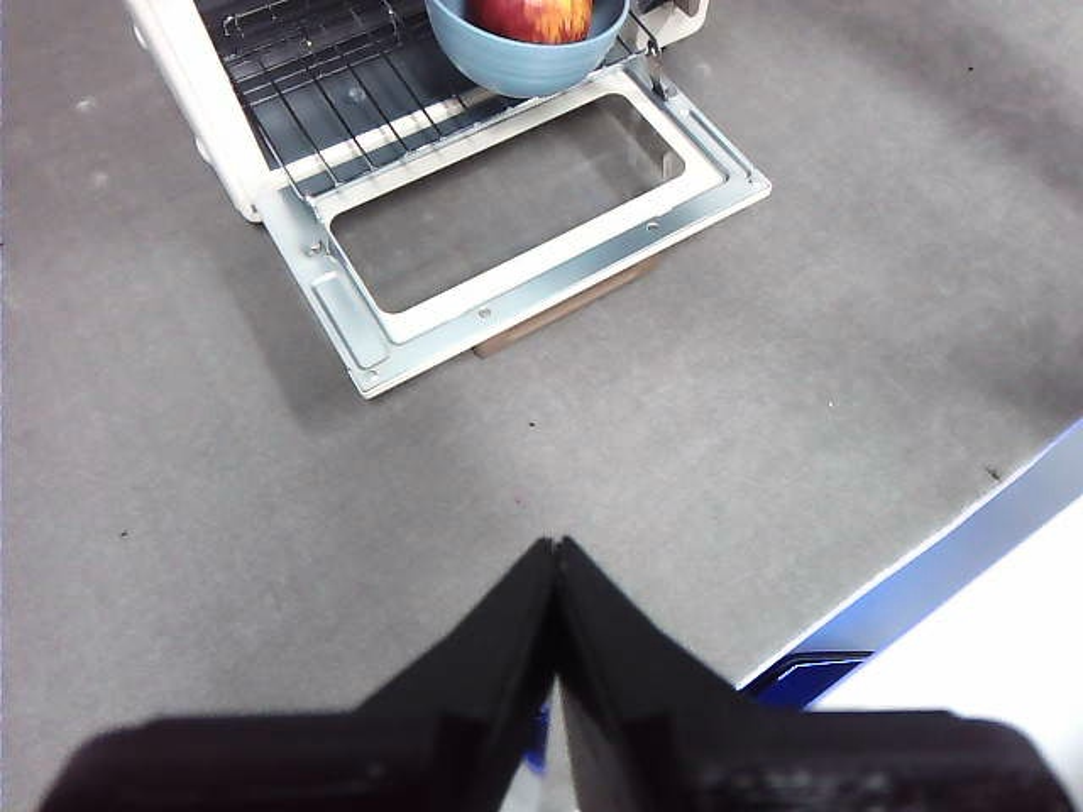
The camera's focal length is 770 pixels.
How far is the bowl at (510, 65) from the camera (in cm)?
45.8
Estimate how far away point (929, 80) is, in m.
0.59
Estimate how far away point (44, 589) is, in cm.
42.4
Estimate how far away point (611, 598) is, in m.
0.10
